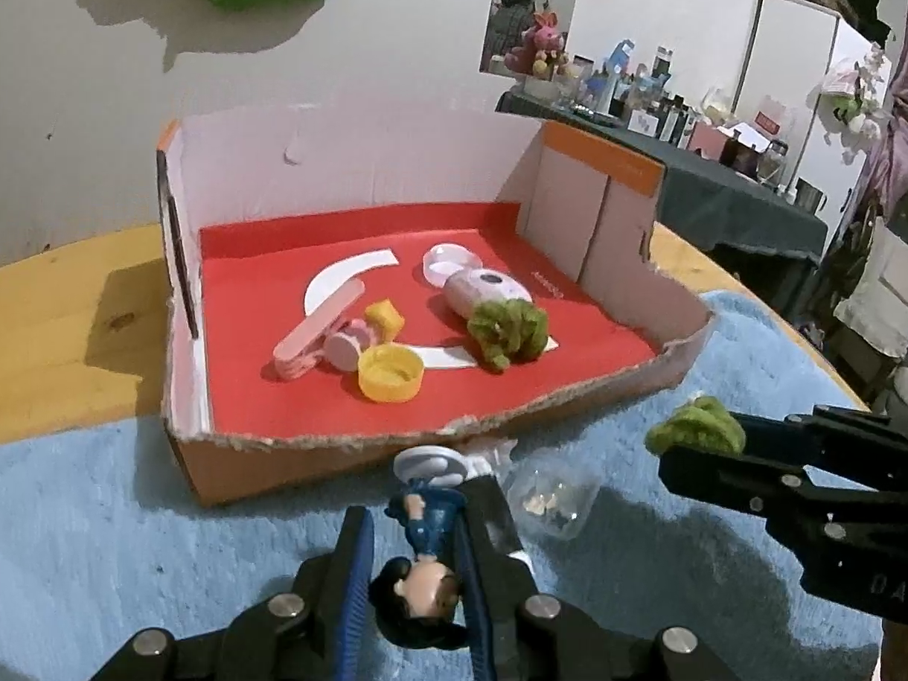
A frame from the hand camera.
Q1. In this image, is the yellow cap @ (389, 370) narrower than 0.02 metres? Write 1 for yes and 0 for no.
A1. 0

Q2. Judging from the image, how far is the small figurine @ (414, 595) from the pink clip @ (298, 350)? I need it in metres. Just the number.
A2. 0.141

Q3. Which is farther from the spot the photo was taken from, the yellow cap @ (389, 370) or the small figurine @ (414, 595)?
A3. yellow cap

